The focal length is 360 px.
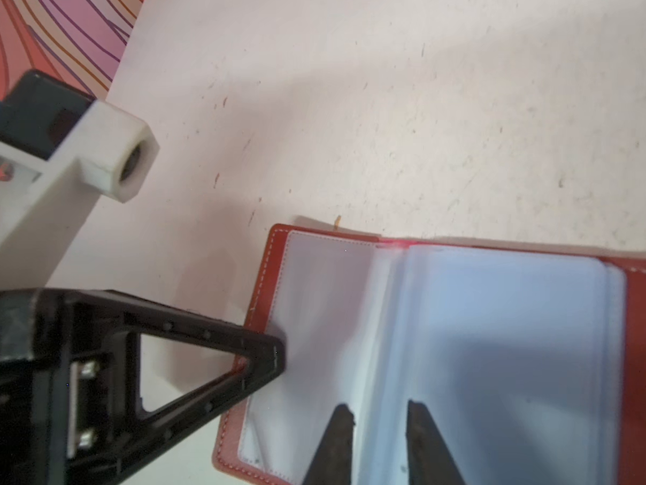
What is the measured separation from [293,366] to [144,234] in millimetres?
206

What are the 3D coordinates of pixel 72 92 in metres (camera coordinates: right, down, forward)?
(-0.099, -0.057, 0.157)

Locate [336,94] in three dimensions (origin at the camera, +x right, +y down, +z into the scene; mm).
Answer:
(8, -77, 196)

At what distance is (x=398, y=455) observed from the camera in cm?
12.6

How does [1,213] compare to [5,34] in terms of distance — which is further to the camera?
[5,34]

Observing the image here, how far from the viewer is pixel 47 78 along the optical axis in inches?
6.17

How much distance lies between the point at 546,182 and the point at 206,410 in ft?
0.50

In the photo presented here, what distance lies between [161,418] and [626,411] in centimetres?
15.6

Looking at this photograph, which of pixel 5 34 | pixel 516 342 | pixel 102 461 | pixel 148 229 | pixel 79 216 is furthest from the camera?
pixel 5 34

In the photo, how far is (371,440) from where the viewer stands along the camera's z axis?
133 mm

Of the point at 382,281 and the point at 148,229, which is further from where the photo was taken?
the point at 148,229

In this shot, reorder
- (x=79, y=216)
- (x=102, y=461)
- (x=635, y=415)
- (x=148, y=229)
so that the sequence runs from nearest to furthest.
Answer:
1. (x=635, y=415)
2. (x=102, y=461)
3. (x=79, y=216)
4. (x=148, y=229)

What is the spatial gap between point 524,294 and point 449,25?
0.12m

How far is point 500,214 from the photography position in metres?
0.12

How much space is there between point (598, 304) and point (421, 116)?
9.9cm

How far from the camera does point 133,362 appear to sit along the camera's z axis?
6.54 inches

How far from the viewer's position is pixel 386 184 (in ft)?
0.52

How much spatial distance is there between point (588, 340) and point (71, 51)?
2.116 ft

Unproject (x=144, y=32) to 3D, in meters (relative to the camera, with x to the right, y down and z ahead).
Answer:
(-0.219, -0.249, 0.474)

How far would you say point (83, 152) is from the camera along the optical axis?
6.02 inches

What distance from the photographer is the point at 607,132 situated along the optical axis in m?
0.10

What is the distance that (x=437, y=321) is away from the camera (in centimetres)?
12.4
